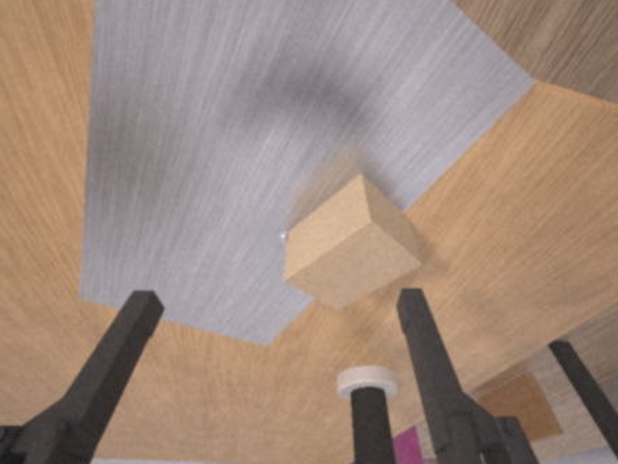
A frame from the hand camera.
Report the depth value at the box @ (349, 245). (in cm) 16.4 centimetres
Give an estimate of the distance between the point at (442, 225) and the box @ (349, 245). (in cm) 9.7 centimetres
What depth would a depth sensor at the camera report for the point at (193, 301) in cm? 29.8 centimetres
